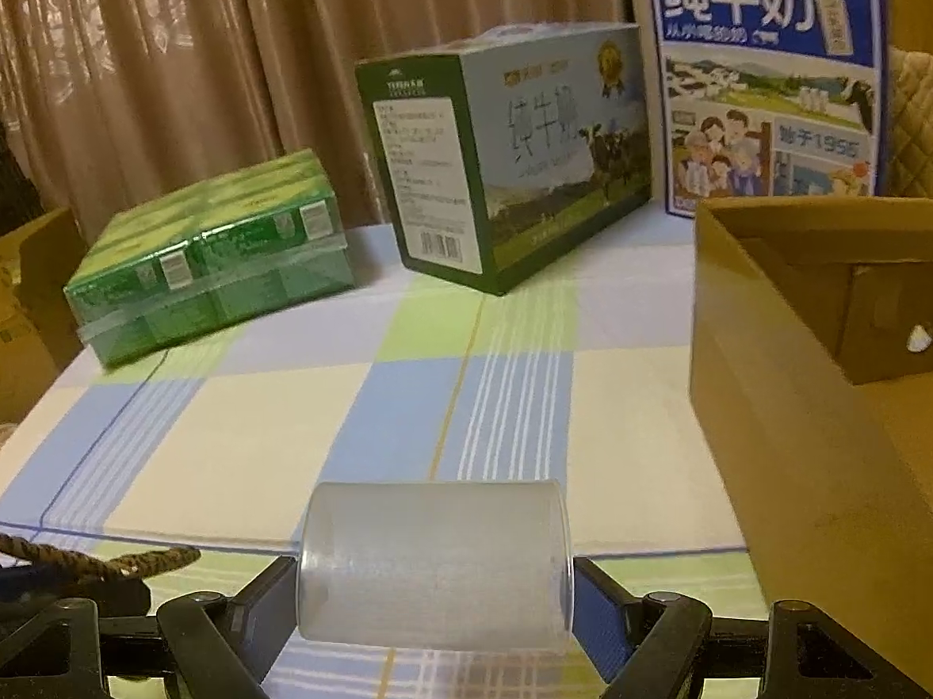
Tell me if the frosted translucent plastic cup is wider than 2 cm. Answer yes or no.
yes

Report the point-to-point distance between the frosted translucent plastic cup at (435, 564) and the open brown cardboard box at (824, 418). In cm, please.
13.0 cm

Next: overall length of the frosted translucent plastic cup. In cm, please.
6.3 cm

